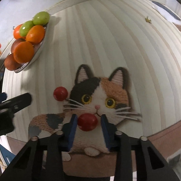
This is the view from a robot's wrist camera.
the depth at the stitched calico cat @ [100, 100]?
13.3 centimetres.
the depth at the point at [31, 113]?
16.6 centimetres.
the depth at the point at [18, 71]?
17.1 centimetres.
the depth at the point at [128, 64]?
13.2 centimetres.
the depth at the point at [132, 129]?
11.3 centimetres.
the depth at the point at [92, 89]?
13.9 centimetres.
